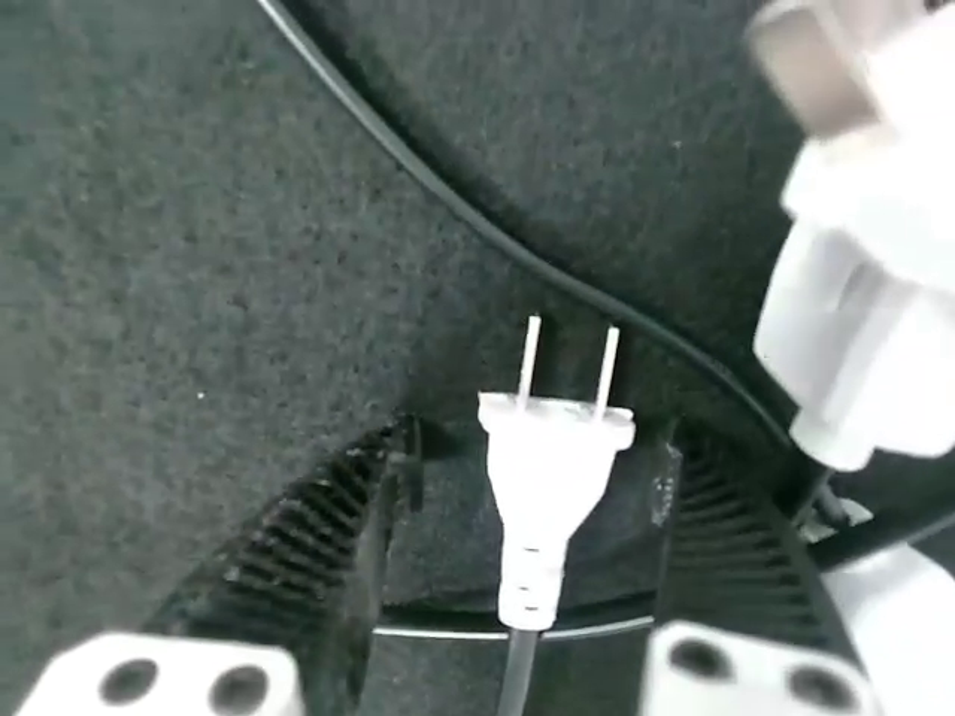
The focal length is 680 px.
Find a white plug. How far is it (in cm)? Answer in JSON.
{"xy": [552, 448], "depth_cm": 11.0}
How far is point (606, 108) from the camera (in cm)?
9.8
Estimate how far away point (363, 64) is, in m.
0.097
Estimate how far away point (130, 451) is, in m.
0.121
